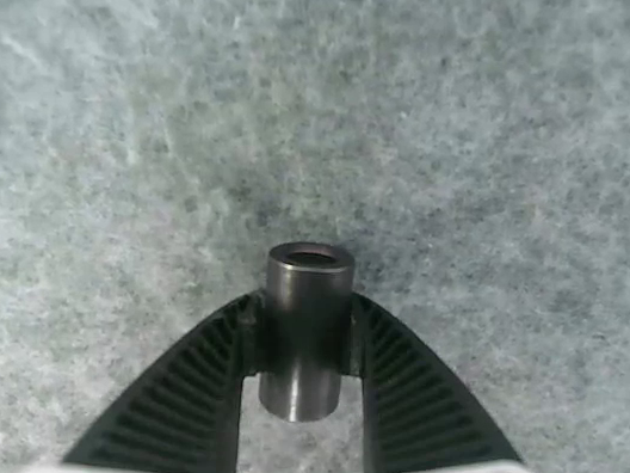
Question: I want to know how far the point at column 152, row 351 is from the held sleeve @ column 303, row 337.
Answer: approx 4.8 centimetres

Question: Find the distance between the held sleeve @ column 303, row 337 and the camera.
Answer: That's 11.1 centimetres.

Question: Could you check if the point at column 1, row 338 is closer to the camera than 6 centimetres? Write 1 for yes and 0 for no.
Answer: 0

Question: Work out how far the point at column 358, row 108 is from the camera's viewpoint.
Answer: Estimated at 11.6 centimetres.

